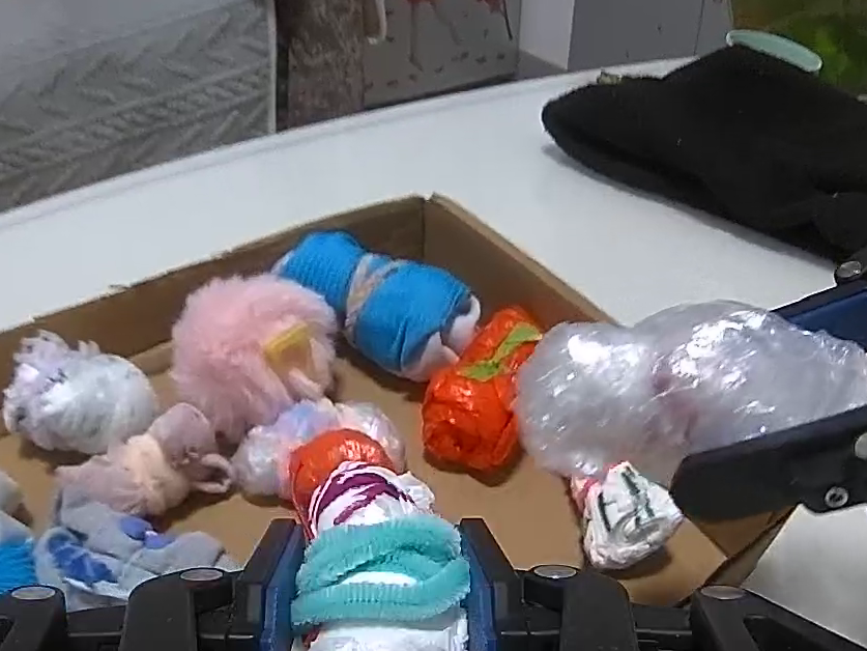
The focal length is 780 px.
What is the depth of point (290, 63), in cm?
125.3
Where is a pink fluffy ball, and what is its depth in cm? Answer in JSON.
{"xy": [238, 373], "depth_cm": 27.4}
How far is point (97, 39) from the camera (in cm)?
102.6
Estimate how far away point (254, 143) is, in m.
0.52
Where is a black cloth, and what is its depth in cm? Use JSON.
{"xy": [739, 135], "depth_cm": 43.8}
